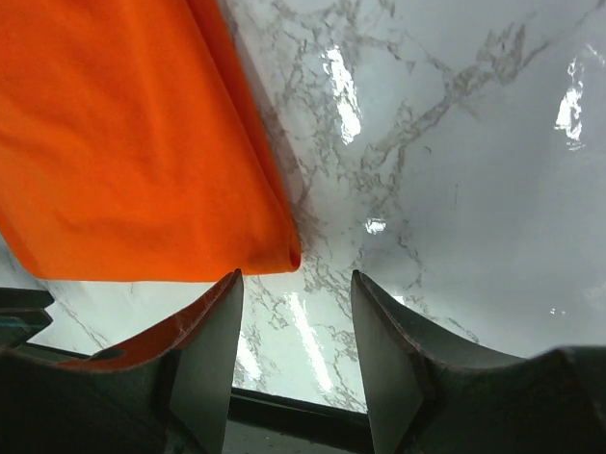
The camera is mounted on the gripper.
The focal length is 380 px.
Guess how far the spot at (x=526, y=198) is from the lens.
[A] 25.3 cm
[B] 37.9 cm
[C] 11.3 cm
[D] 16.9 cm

C

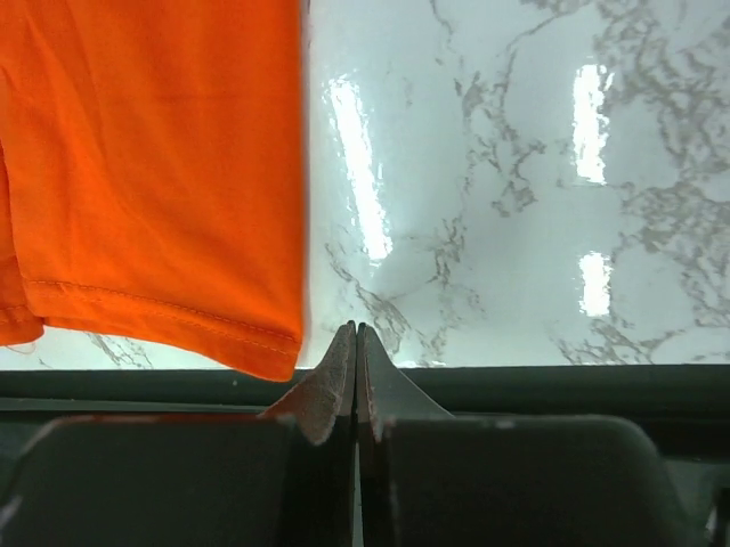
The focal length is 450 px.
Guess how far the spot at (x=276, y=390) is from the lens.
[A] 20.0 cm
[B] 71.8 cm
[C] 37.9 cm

A

